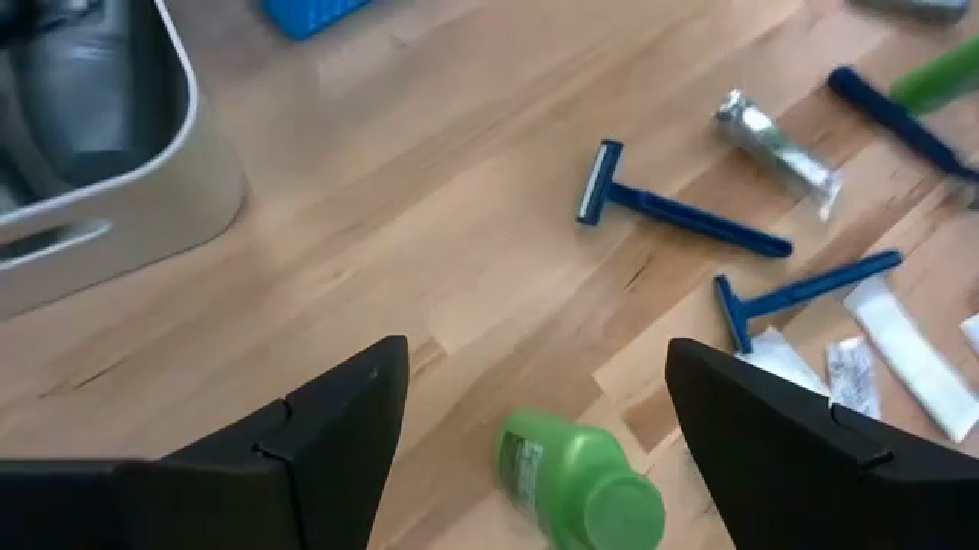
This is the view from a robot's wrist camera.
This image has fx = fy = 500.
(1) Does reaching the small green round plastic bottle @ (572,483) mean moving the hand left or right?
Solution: right
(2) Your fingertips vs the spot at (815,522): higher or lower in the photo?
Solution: higher
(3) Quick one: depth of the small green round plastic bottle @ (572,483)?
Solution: around 12.9 cm
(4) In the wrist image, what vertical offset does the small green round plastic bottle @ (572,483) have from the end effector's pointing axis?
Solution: down by 3.9 cm
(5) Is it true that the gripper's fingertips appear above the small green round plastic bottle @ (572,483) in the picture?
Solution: yes
